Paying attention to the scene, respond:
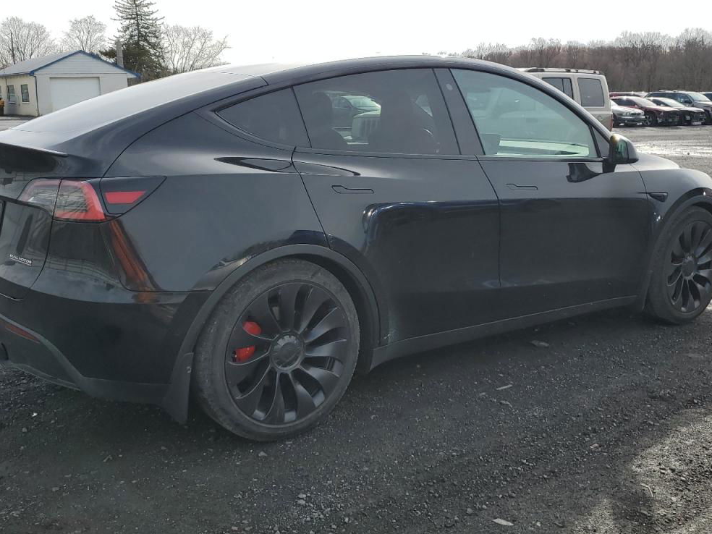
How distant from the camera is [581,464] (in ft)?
10.3

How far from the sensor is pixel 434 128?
372 centimetres

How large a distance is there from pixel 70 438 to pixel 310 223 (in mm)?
1425

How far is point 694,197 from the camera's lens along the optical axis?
4802 mm

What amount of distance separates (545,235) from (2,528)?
286 centimetres

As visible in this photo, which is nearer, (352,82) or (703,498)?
(703,498)

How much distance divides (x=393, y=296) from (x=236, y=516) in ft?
4.07

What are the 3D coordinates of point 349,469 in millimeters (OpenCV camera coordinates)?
(-29, 823, 3079)

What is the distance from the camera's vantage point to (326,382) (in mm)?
3353

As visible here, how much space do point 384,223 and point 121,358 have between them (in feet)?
4.20

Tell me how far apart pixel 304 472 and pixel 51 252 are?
1335 mm

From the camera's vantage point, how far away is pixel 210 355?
3.00 m

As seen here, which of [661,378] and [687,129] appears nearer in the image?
[661,378]

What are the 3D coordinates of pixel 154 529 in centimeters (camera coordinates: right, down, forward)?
(-71, 92, 265)

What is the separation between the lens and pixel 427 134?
145 inches

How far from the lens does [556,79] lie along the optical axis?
14482 mm

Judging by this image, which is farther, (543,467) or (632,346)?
(632,346)

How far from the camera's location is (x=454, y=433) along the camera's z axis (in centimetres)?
341

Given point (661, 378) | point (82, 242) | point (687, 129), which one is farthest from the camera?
point (687, 129)

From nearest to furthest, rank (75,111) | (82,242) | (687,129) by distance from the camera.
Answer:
1. (82,242)
2. (75,111)
3. (687,129)

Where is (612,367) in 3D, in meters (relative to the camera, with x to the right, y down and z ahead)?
(1.42, 0.56, 4.21)

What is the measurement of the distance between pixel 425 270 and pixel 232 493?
1.37m

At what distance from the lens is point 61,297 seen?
2.86 metres
